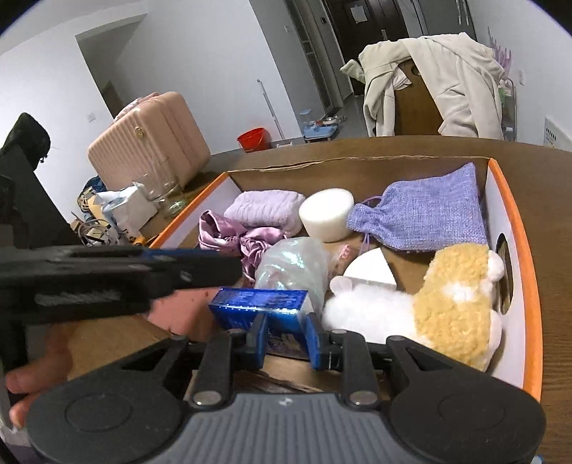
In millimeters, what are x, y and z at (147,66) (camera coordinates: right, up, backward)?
(-1858, 2545, -2460)

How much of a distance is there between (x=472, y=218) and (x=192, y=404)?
8.47 inches

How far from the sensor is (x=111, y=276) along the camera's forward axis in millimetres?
85

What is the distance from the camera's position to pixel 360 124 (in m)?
2.679

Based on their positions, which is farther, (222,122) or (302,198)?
(222,122)

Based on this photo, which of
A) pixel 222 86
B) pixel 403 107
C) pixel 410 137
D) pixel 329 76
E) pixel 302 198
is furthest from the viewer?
pixel 329 76

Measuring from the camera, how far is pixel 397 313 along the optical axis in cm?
13.9

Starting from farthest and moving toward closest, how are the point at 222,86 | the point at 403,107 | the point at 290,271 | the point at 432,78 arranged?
the point at 222,86, the point at 403,107, the point at 432,78, the point at 290,271

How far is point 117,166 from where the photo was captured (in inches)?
21.21

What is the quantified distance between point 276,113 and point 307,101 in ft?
1.559

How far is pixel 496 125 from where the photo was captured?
0.584 m

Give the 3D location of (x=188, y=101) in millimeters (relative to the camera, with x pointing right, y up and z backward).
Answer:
(-1233, 1963, -2747)

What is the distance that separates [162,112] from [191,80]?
9.316 feet

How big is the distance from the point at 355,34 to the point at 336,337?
186.98 inches

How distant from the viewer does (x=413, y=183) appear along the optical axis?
0.226m

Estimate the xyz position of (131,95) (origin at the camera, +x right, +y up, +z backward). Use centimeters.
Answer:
(-234.4, 244.2, -291.5)

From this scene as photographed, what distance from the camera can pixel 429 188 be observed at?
21.4 centimetres

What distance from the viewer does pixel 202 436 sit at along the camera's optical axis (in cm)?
4.3

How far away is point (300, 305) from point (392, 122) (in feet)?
3.026

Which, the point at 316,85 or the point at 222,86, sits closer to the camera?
the point at 222,86

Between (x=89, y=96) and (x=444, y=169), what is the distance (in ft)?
9.984

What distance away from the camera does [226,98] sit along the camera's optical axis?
2566 millimetres

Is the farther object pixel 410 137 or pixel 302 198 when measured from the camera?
pixel 410 137
